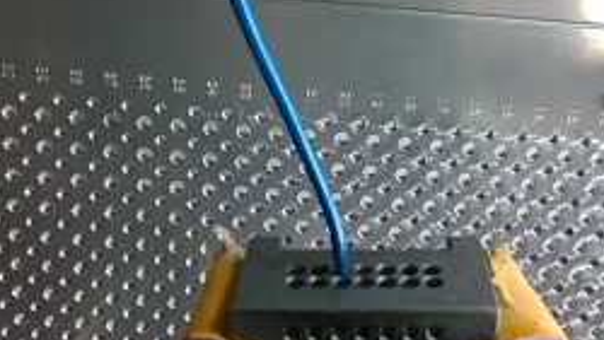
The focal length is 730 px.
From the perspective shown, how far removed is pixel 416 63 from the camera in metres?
0.43

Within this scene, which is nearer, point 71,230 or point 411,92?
point 411,92

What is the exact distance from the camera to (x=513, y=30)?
42.0 centimetres

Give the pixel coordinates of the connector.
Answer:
(366, 278)

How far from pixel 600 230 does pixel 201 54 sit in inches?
10.74

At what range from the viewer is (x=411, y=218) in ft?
1.51

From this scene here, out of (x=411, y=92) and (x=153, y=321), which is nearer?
(x=411, y=92)

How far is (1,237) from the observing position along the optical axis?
478 mm

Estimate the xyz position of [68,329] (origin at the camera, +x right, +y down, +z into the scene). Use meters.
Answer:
(-0.154, 0.106, 0.496)

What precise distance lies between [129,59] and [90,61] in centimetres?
2.3

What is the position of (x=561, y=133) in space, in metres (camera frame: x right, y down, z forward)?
(0.159, -0.022, 0.437)

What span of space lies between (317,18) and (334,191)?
0.355 feet

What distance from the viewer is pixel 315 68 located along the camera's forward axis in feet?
1.42

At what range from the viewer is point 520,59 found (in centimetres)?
42.4

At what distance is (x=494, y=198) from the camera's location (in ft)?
1.48

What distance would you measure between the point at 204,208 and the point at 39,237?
10.7cm

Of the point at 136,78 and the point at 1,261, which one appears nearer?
the point at 136,78

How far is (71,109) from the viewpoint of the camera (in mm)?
451
